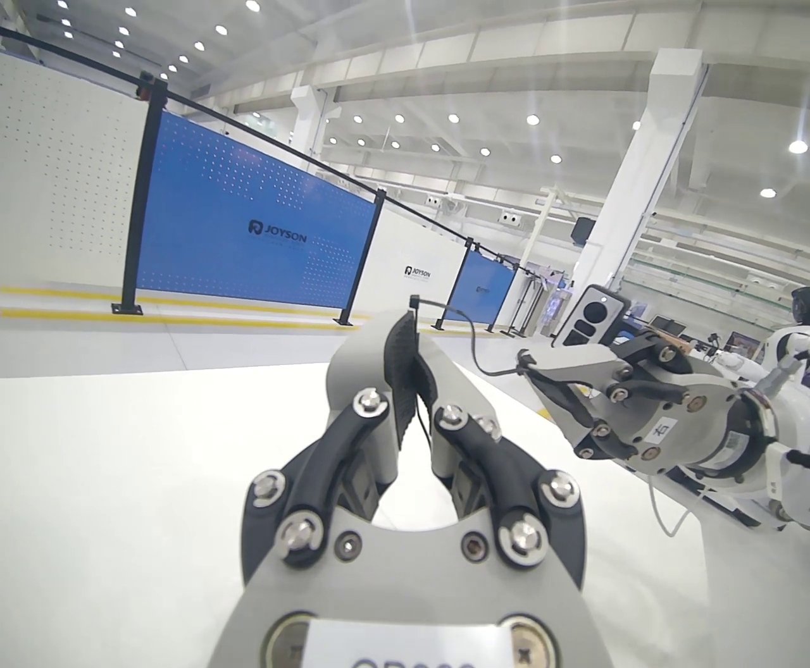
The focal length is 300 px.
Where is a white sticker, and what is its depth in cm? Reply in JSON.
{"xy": [665, 425], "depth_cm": 18.4}
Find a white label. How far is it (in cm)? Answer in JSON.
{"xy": [333, 643], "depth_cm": 4.3}
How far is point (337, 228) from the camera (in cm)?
225.3
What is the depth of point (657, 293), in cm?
484.9
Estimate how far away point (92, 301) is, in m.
1.56
